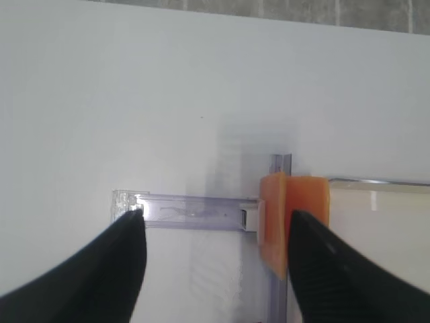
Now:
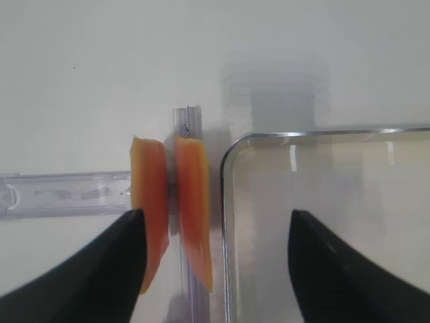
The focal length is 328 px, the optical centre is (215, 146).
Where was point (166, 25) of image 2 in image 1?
[271, 94]
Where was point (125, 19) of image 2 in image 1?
[242, 87]
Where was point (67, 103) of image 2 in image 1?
[193, 142]
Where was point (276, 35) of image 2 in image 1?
[350, 108]
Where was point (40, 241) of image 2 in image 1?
[158, 247]
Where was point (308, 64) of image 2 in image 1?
[371, 131]
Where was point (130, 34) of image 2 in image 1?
[244, 97]
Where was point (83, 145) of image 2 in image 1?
[201, 175]
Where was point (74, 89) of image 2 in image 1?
[199, 133]
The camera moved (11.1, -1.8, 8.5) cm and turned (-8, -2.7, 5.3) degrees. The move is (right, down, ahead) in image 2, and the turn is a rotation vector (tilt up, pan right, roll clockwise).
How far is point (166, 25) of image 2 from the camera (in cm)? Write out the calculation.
In image 1: (271, 94)
Lens distortion: small
With the camera's turn undone = (271, 94) rotated by (8, 2.7, -5.3) degrees = (282, 39)
Shift in x = 282 - 166 = 116 px
Pixels from centre = 282 - 215 = 67 px
Depth = (focal length * move right - pixels from centre * move ahead) / shift = (328 * 11.1 - 67 * 8.5) / 116 = (3640.8 - 569.5) / 116 = 3071.3 / 116 = 26.5 cm
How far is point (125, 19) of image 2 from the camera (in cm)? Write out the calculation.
In image 1: (242, 87)
Lens distortion: small
With the camera's turn undone = (242, 87) rotated by (8, 2.7, -5.3) degrees = (251, 35)
Shift in x = 251 - 125 = 126 px
Pixels from centre = 251 - 215 = 36 px
Depth = (focal length * move right - pixels from centre * move ahead) / shift = (328 * 11.1 - 36 * 8.5) / 126 = (3640.8 - 306) / 126 = 3334.8 / 126 = 26.5 cm
